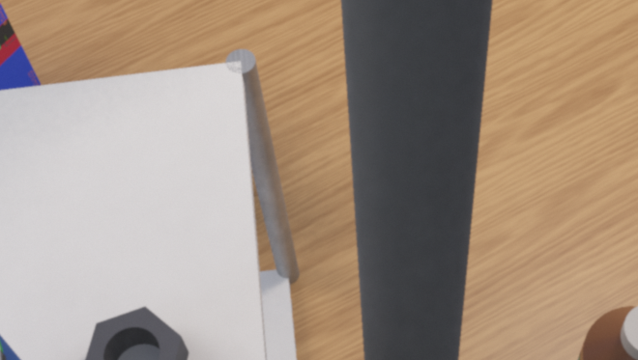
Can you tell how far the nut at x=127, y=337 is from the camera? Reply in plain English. It's about 512 millimetres away.
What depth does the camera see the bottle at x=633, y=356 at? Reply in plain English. 639 millimetres, roughly.
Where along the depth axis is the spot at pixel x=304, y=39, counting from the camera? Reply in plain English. About 925 millimetres from the camera.
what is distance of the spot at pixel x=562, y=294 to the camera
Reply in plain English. Approximately 801 millimetres.
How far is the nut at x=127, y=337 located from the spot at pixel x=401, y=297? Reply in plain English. Around 135 millimetres.
